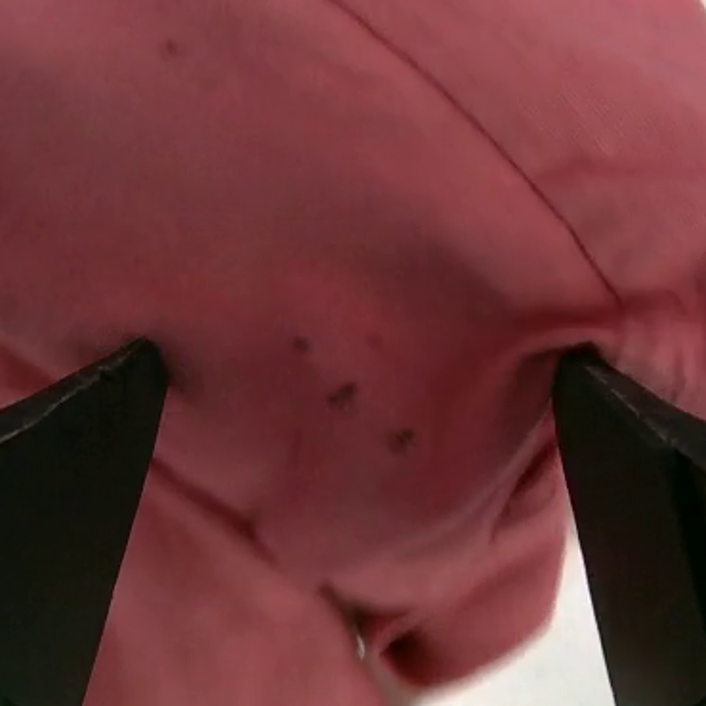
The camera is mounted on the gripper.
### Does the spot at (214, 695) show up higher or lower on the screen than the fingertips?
Lower

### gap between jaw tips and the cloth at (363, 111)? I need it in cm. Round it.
Approx. 5 cm

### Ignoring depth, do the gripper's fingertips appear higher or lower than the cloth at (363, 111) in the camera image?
Lower

